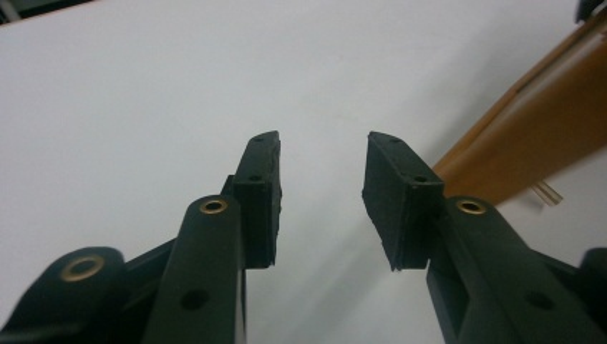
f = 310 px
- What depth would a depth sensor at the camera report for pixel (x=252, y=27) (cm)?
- 32.7 cm
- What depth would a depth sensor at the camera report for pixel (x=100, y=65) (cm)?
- 27.0 cm
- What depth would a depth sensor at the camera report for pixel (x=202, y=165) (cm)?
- 19.6 cm
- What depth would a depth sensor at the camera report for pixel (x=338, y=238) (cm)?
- 16.5 cm
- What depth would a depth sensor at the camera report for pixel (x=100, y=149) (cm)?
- 20.1 cm
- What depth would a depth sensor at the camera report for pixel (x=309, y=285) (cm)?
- 14.7 cm
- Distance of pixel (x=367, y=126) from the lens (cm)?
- 22.7 cm
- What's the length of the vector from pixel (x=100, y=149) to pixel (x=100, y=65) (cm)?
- 11.5 cm
